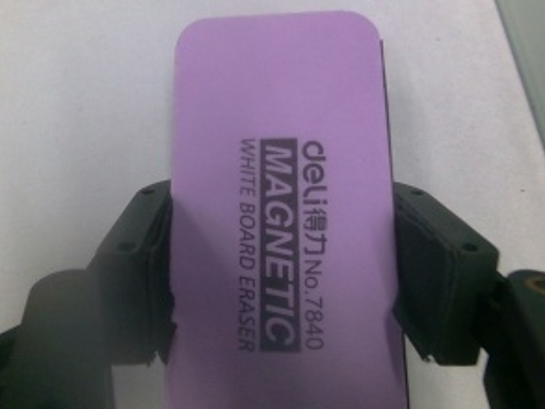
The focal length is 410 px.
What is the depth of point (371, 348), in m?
0.079
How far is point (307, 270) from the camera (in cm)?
8.2
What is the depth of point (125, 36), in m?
0.133
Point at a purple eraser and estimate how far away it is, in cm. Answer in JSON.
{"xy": [289, 339], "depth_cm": 8.1}
